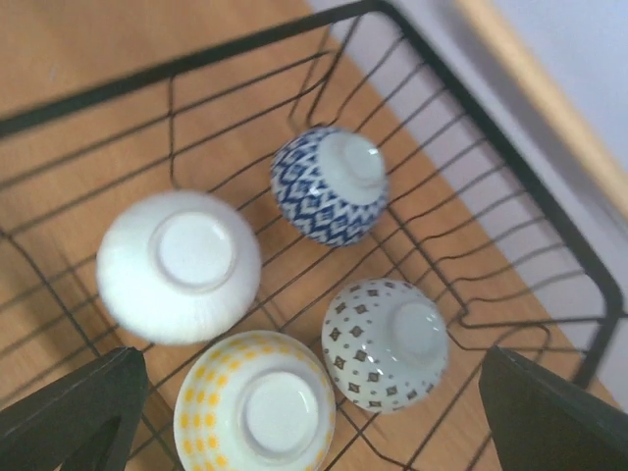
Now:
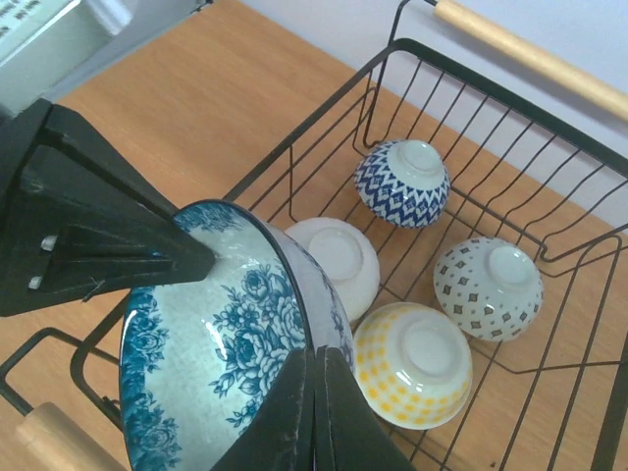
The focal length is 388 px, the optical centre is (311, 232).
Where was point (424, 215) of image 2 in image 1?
[340, 233]
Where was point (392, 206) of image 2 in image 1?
[304, 210]
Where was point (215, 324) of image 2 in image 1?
out of view
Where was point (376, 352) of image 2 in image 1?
[207, 397]
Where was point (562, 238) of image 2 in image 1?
[490, 308]
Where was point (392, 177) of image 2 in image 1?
[315, 172]
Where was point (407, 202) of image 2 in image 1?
[324, 211]
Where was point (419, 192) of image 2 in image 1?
[342, 204]
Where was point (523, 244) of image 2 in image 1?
[444, 301]
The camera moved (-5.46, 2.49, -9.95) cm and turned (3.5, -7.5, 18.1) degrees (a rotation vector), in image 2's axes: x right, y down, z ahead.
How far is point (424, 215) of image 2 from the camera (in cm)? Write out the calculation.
In image 1: (340, 233)
Lens distortion: small
Corrected for the turn = (340, 233) rotated by (-3.5, 7.5, -18.1) degrees = (394, 239)
Disparity in x = 394 - 424 = -30 px
Pixels from centre = 394 - 311 = 83 px
Depth = (focal length * move right - pixels from centre * move ahead) / disparity = (388 * (-5.46) - 83 * (-9.95)) / (-30) = (-2118.48 - (-825.85)) / (-30) = -1292.63 / (-30) = 43.1 cm
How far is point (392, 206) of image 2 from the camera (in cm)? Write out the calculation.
In image 1: (304, 210)
Lens distortion: small
Corrected for the turn = (304, 210) rotated by (-3.5, 7.5, -18.1) degrees = (351, 229)
Disparity in x = 351 - 392 = -41 px
Pixels from centre = 351 - 311 = 40 px
Depth = (focal length * move right - pixels from centre * move ahead) / disparity = (388 * (-5.46) - 40 * (-9.95)) / (-41) = (-2118.48 - (-398)) / (-41) = -1720.48 / (-41) = 42.0 cm
